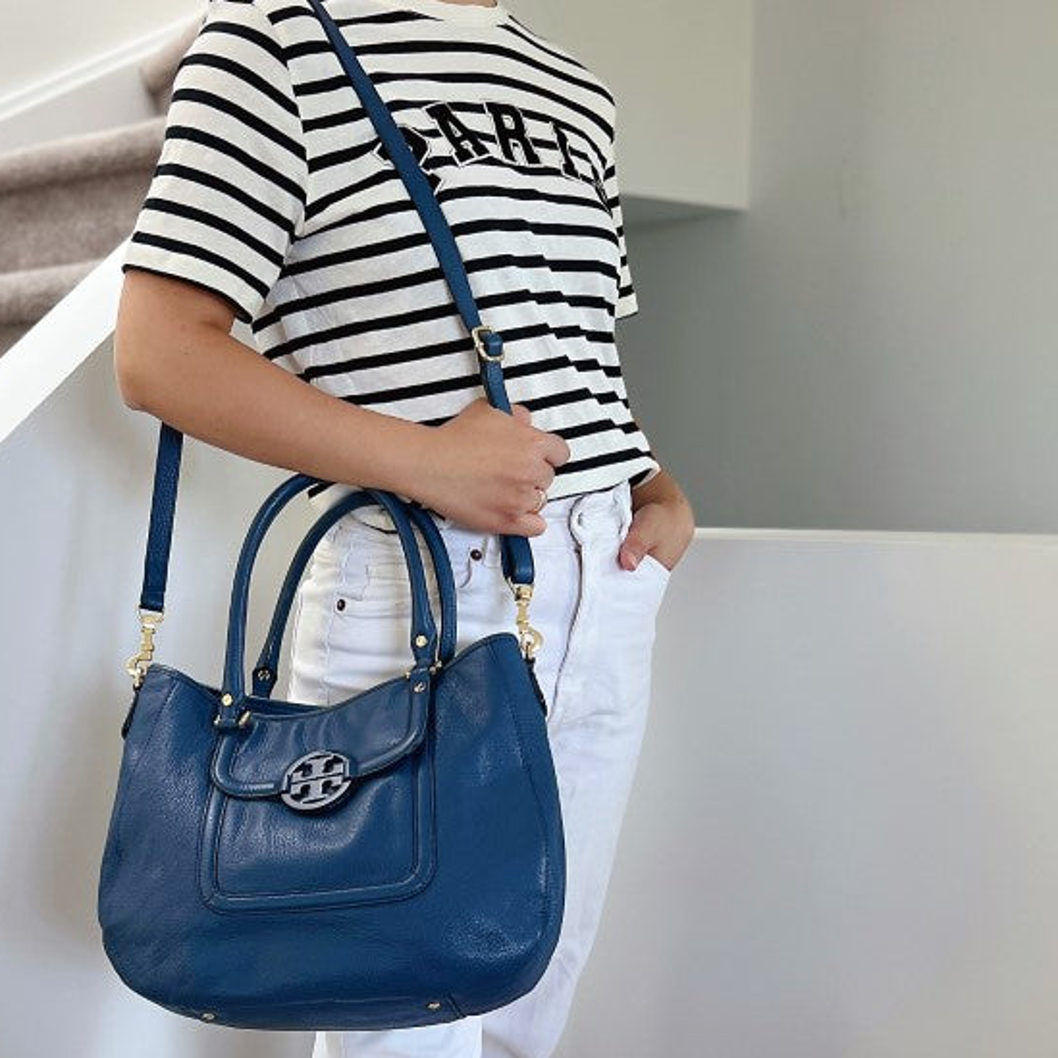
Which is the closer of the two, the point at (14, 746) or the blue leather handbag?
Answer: blue leather handbag
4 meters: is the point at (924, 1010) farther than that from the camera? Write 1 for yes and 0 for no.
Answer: 0
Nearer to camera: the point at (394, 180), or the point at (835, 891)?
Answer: point at (394, 180)
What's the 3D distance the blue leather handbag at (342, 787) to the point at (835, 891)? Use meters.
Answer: 0.73
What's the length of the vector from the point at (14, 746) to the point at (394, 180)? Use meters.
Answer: 0.59
